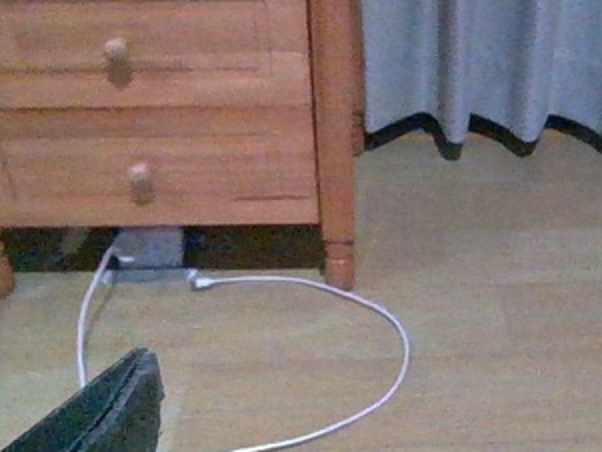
Is pixel 479,157 at a shallower depth than pixel 241,427? Yes or no?
Answer: No
How far away does pixel 479,101 sit from the point where this was shot?
Answer: 1.23 m
Measure the straight-line distance from pixel 241,427 to pixel 311,351.
Answer: 0.13 m
Given pixel 553,133 and pixel 447,307, return the one closer to the camera.
Answer: Pixel 447,307
